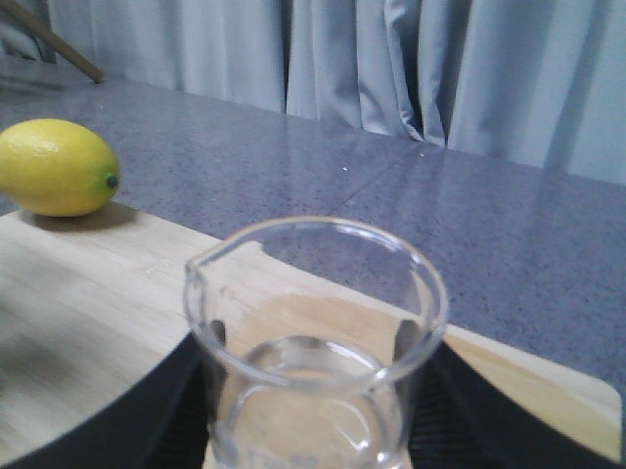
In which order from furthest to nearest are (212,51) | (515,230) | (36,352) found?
(212,51) → (515,230) → (36,352)

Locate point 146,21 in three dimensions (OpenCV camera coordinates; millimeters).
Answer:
(-259, -309, 735)

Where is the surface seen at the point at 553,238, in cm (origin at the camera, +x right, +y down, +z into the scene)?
(18.5, 1.2, 37.8)

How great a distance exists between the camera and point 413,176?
0.48 m

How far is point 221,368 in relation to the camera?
86 millimetres

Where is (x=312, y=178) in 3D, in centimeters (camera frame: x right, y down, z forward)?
(-0.4, -4.5, 47.0)

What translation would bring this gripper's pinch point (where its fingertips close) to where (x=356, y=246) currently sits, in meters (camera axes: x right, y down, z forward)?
(0.009, -0.026, -0.004)

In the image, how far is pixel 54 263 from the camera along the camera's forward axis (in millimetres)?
284

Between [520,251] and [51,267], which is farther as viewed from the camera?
[520,251]

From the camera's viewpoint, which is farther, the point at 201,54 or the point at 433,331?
the point at 201,54

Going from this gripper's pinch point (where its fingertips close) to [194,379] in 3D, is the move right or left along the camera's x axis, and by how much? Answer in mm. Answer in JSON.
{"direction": "left", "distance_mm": 23}

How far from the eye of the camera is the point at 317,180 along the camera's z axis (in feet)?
1.53

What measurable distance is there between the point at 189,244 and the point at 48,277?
0.08m

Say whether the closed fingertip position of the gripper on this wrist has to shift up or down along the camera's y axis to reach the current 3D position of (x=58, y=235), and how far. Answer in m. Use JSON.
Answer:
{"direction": "up", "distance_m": 0.024}

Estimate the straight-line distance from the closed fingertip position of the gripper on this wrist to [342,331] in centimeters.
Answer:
1.4

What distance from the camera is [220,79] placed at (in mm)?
717

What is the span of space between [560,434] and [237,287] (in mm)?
72

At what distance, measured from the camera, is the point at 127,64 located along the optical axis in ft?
2.59

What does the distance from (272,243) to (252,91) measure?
0.61 meters

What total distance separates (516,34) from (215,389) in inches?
20.31

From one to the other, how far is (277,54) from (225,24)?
86 millimetres

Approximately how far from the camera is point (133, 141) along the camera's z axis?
1.766 ft

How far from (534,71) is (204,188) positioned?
1.197ft

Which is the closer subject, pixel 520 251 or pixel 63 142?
pixel 63 142

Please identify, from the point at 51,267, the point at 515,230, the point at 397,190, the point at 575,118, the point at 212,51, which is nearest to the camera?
the point at 51,267

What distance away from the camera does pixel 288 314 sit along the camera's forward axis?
0.13 metres

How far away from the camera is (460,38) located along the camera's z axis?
0.52 metres
